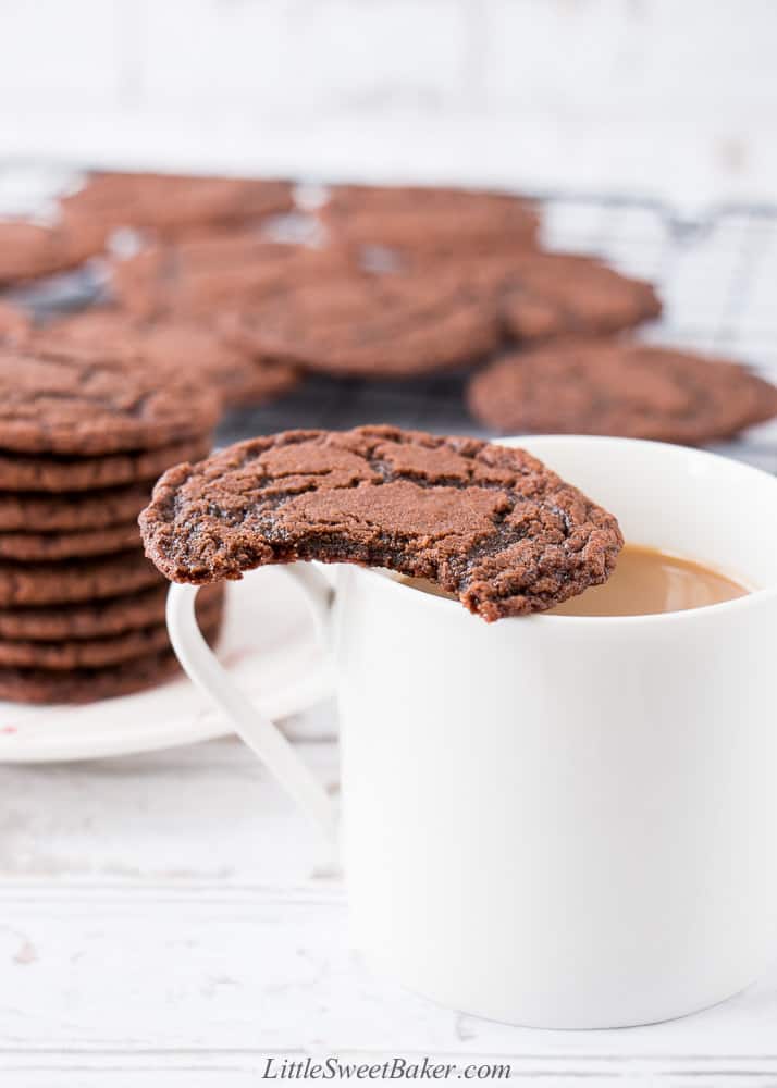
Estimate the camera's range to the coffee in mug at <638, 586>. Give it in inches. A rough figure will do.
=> Approx. 15 in
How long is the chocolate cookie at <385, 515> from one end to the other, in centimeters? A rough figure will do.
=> Approx. 8 cm
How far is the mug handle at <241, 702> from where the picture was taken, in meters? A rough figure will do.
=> Approx. 0.38 m
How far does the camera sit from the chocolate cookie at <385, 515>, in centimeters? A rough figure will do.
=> Approx. 35 cm
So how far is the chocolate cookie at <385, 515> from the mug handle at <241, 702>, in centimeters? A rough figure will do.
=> Approx. 5 cm
